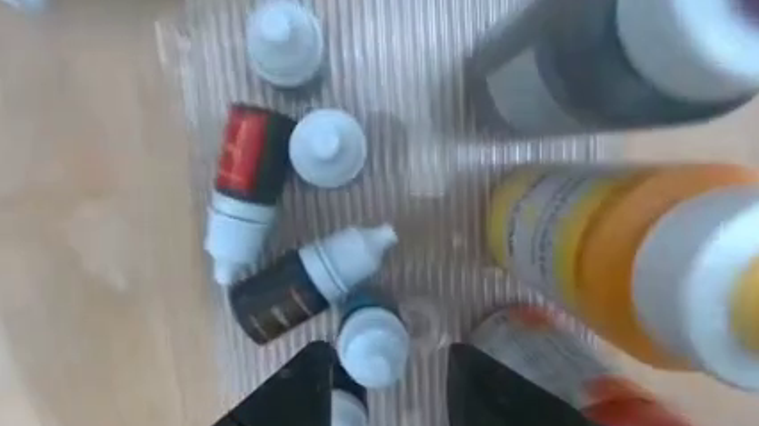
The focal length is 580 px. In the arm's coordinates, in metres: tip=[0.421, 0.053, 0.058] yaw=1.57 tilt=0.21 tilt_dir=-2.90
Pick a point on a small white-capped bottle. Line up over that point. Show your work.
Small white-capped bottle: at (371, 337)
Spot straight below the gripper: (384, 343)
Gap right in the picture ≈ -0.003 m
Gap up in the picture ≈ 0.001 m
Picture right, in the arm's axes = (cos(yaw), sin(yaw)) = (cos(1.57), sin(1.57)) = (0.001, 1.000)
Picture up, in the arm's axes = (-sin(yaw), cos(yaw)) = (-1.000, 0.001)
Move = gap right * picture right + gap up * picture up = -0.003 * (0.001, 1.000) + 0.001 * (-1.000, 0.001) = (-0.001, -0.003) m
New position = tip + move = (0.421, 0.053) + (-0.001, -0.003) = (0.420, 0.050) m
Length of the move = sqrt((-0.001)^2 + (-0.003)^2) = 0.003 m
Lined up to begin with (within 0.02 m)? 0.003 < 0.02, so yes
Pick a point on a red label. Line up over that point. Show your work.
Red label: at (243, 145)
Spot straight below the gripper: (384, 343)
Gap right in the picture ≈ -0.035 m
Gap up in the picture ≈ 0.047 m
Picture right, in the arm's axes = (cos(yaw), sin(yaw)) = (cos(1.57), sin(1.57)) = (0.001, 1.000)
Picture up, in the arm's axes = (-sin(yaw), cos(yaw)) = (-1.000, 0.001)
Move = gap right * picture right + gap up * picture up = -0.035 * (0.001, 1.000) + 0.047 * (-1.000, 0.001) = (-0.047, -0.035) m
New position = tip + move = (0.421, 0.053) + (-0.047, -0.035) = (0.374, 0.018) m
Length of the move = sqrt((-0.047)^2 + (-0.035)^2) = 0.059 m
Lined up to begin with (within 0.02 m)? 0.059 >= 0.02, so no
